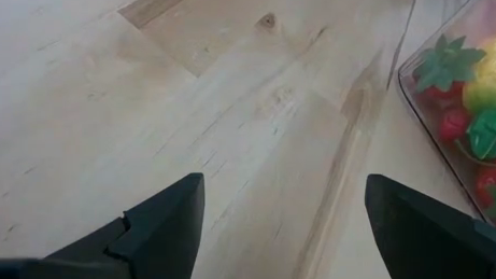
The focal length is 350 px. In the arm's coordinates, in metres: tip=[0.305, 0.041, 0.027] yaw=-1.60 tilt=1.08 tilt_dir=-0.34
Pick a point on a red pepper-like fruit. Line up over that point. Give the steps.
Red pepper-like fruit: pixel (456, 119)
Spot straight below the gripper: (244, 219)
Gap right in the picture: about 0.127 m
Gap up in the picture: about 0.079 m
Picture right, in the arm's axes = (cos(yaw), sin(yaw)) = (cos(-1.60), sin(-1.60)) = (-0.029, -1.000)
Picture up, in the arm's axes = (-sin(yaw), cos(yaw)) = (1.000, -0.029)
Move = gap right * picture right + gap up * picture up = 0.127 * (-0.029, -1.000) + 0.079 * (1.000, -0.029) = (0.075, -0.129) m
Goal = tip + move = (0.305, 0.041) + (0.075, -0.129) = (0.380, -0.088) m
Length of the move = sqrt(0.075^2 + (-0.129)^2) = 0.149 m
Lined up before the move (within 0.02 m)? 0.149 >= 0.02, so no
